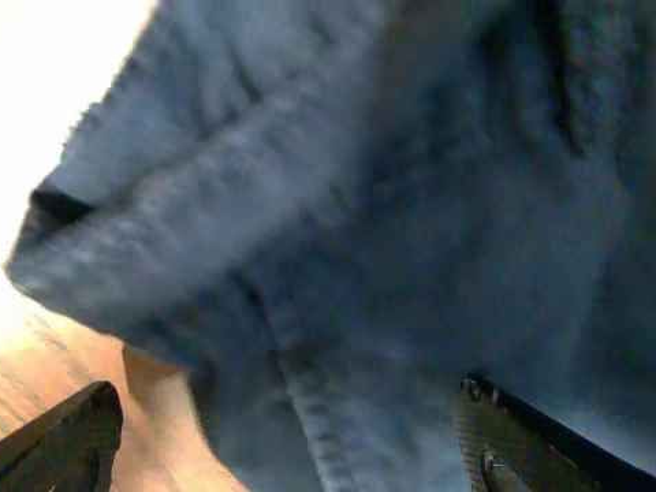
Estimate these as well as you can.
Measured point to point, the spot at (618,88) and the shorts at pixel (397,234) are 47 mm apart.
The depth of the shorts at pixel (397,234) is 93 mm.
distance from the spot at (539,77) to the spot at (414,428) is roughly 82 mm
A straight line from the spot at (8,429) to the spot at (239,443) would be 57 mm long.
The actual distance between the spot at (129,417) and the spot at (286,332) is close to 46 mm.
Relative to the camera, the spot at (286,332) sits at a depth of 99 mm.
